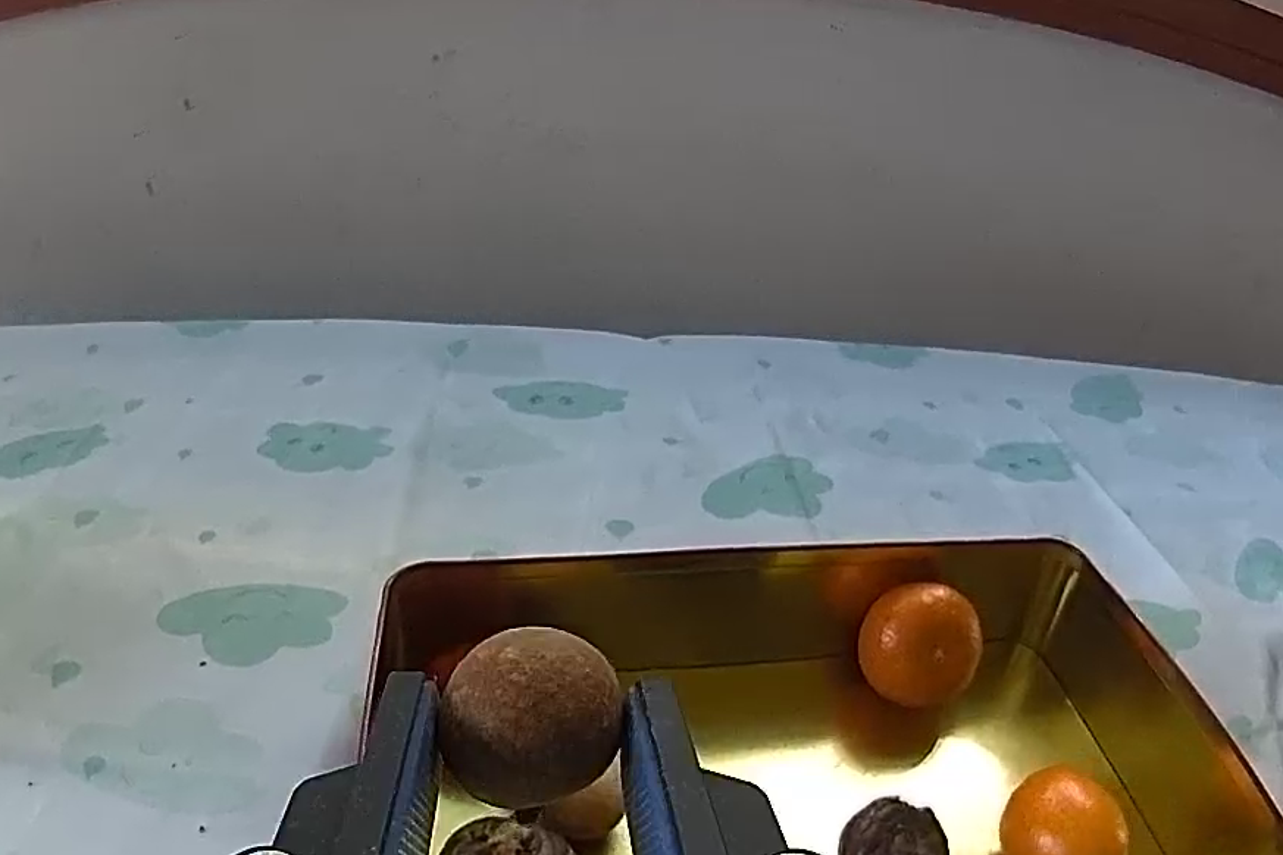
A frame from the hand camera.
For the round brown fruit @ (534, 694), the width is 2 cm.
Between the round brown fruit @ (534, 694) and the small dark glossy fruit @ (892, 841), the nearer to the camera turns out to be the round brown fruit.
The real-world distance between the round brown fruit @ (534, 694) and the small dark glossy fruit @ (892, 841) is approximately 15 cm.
